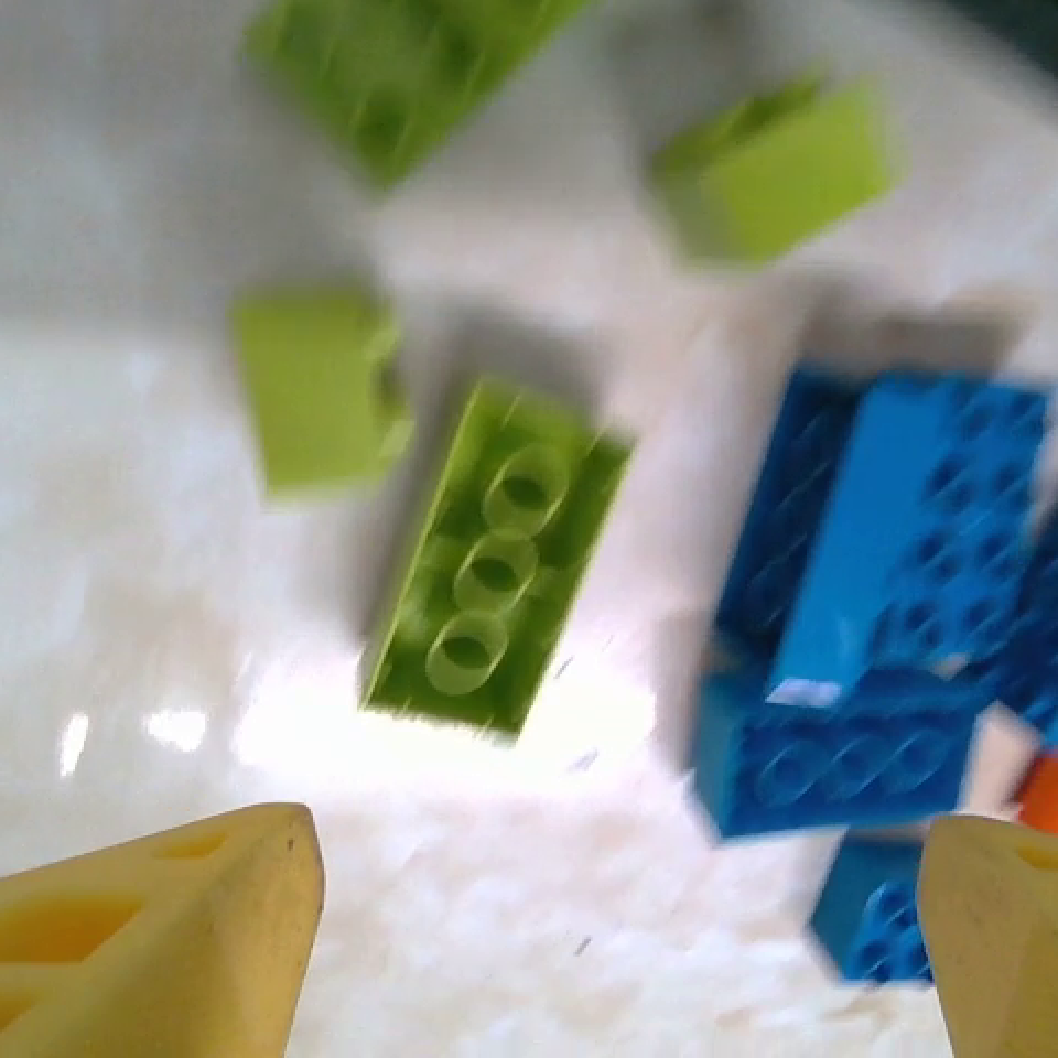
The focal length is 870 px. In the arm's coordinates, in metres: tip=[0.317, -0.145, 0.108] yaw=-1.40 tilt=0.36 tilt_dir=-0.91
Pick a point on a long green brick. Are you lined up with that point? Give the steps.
Long green brick: pixel (494, 556)
Where the gripper would land: (494, 612)
Gap right in the picture ≈ 0.001 m
Gap up in the picture ≈ 0.010 m
Picture right, in the arm's axes = (cos(yaw), sin(yaw)) = (cos(-1.40), sin(-1.40)) = (0.170, -0.985)
Picture up, in the arm's axes = (-sin(yaw), cos(yaw)) = (0.985, 0.170)
Move = gap right × picture right + gap up × picture up = 0.001 × (0.170, -0.985) + 0.010 × (0.985, 0.170) = (0.010, 0.001) m
Goal = tip + move = (0.317, -0.145) + (0.010, 0.001) = (0.327, -0.144) m
Distance to move = √(0.010² + 0.001²) = 0.010 m
Lined up (within 0.02 m)? 0.010 < 0.02, so yes
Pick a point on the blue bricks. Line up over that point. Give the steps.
Blue bricks: pixel (895, 574)
Where the gripper would land: (494, 612)
Gap right in the picture ≈ 0.085 m
Gap up in the picture ≈ 0.000 m
Picture right, in the arm's axes = (cos(yaw), sin(yaw)) = (cos(-1.40), sin(-1.40)) = (0.170, -0.985)
Picture up, in the arm's axes = (-sin(yaw), cos(yaw)) = (0.985, 0.170)
Move = gap right × picture right + gap up × picture up = 0.085 × (0.170, -0.985) + 0.000 × (0.985, 0.170) = (0.014, -0.084) m
Goal = tip + move = (0.317, -0.145) + (0.014, -0.084) = (0.331, -0.229) m
Distance to move = √(0.014² + (-0.084)²) = 0.085 m
Lined up before the move (within 0.02 m)? 0.085 ≥ 0.02, so no
